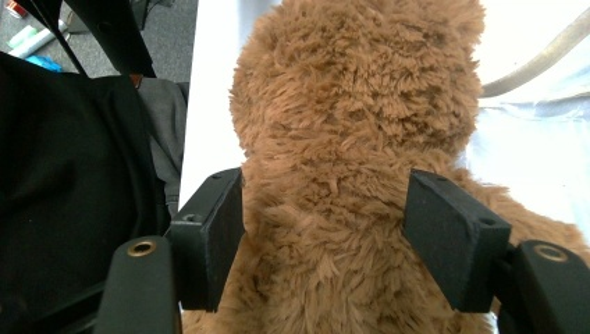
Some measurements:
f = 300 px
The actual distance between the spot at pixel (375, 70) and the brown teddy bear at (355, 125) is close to 0.024m.
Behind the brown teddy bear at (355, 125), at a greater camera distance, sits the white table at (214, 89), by 0.143m.
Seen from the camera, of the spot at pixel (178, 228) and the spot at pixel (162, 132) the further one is the spot at pixel (162, 132).
